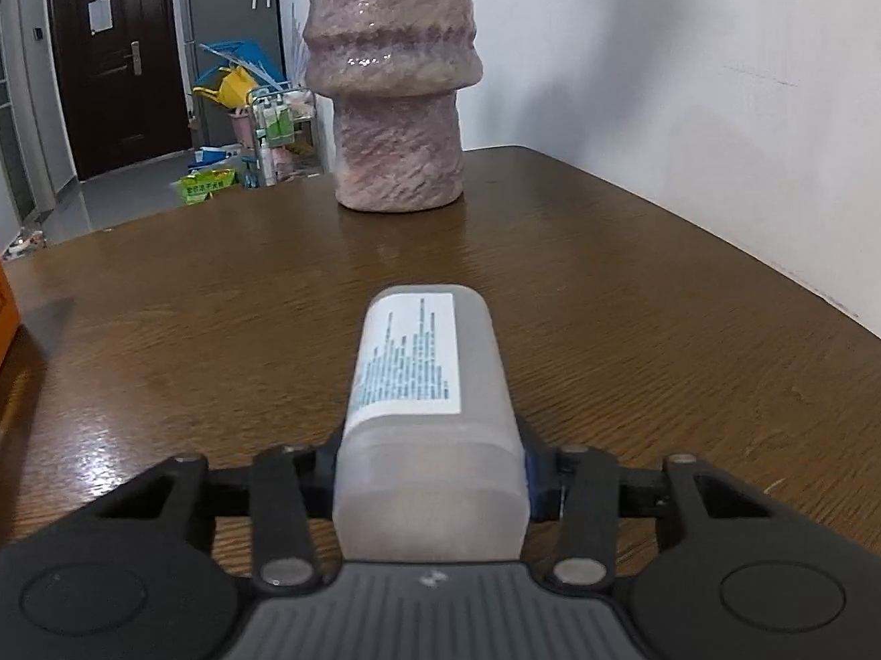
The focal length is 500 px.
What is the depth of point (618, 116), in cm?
41.3
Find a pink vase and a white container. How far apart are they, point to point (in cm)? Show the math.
Pink vase: at (391, 20), depth ≈ 29.0 cm
White container: at (432, 479), depth ≈ 8.8 cm
Difference across the image ≈ 22.4 cm
Depth difference = 29.0 - 8.8 = 20.2 cm
Total distance = √(difference across the image² + depth difference²) = √(22.4² + 20.2²) = 30.2 cm
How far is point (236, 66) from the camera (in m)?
2.130
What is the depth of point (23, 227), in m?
2.644
